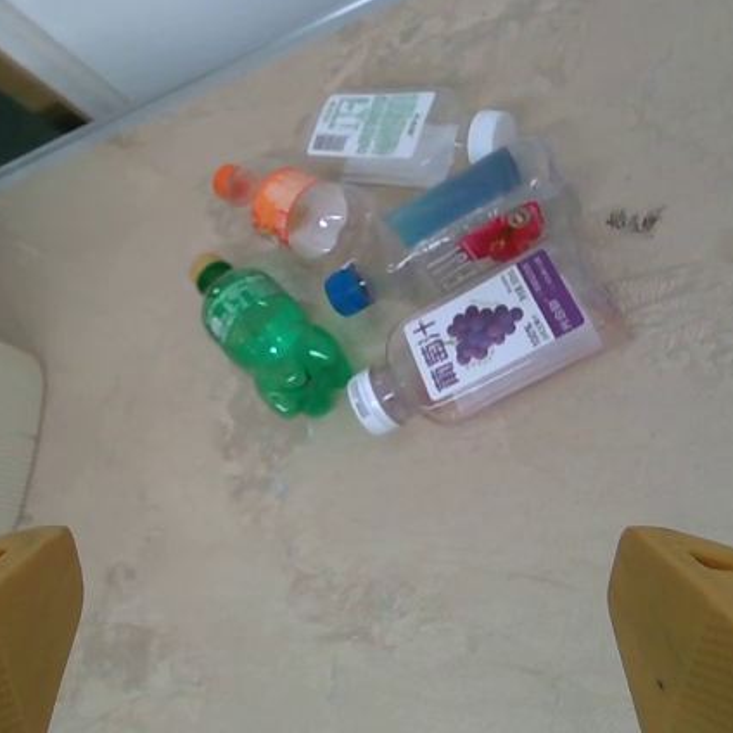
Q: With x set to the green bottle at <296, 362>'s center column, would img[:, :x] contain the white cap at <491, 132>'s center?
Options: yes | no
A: no
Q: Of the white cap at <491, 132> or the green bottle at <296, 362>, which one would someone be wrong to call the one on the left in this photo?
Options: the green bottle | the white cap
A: the white cap
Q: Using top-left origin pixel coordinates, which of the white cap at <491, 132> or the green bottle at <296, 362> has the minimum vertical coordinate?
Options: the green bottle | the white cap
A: the white cap
